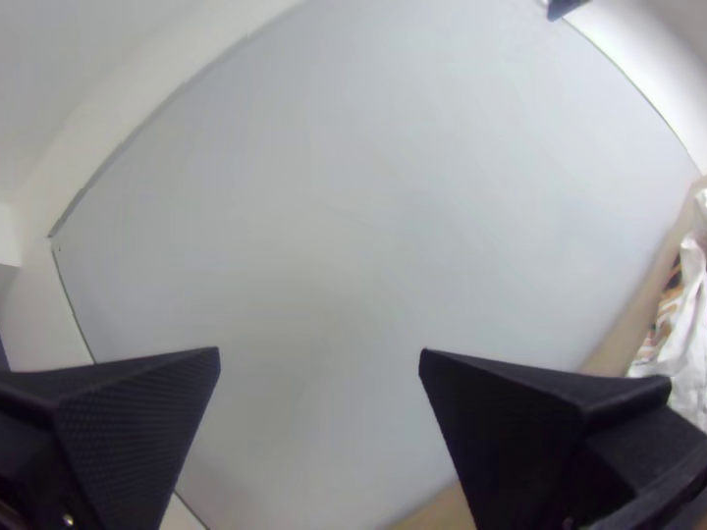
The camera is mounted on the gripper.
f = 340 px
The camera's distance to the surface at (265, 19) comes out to 34.7 inches.
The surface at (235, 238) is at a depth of 29.3 inches.
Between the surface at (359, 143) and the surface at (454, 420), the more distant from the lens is the surface at (359, 143).
